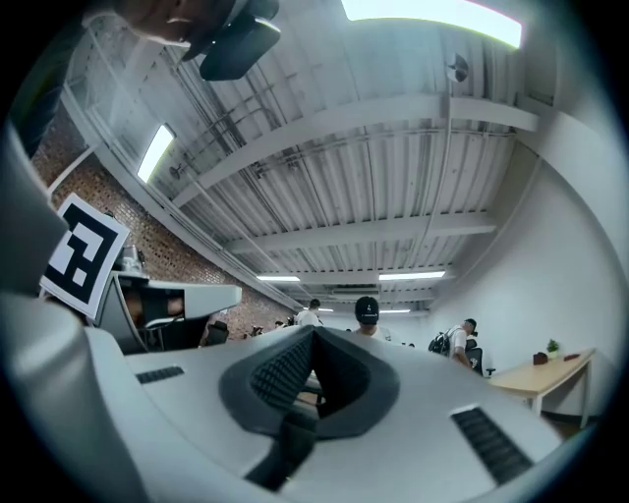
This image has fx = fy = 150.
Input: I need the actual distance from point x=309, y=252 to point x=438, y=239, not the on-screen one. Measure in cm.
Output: approx 257.1 centimeters
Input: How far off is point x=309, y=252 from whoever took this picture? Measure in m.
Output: Somewhere near 3.233 meters.
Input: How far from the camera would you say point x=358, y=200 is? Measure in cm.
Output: Roughly 192.0 centimeters.
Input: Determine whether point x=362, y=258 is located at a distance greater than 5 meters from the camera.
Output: no
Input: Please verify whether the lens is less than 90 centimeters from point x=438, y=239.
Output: no
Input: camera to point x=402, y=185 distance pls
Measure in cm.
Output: 159.8 centimeters.
